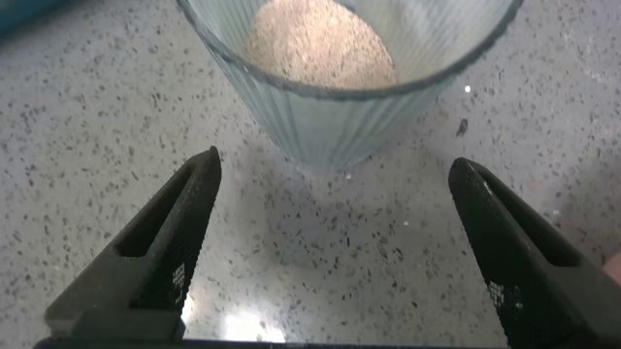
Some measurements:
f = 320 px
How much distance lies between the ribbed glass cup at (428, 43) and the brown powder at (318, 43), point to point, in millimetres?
48
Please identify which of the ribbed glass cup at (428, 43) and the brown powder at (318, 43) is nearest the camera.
ribbed glass cup
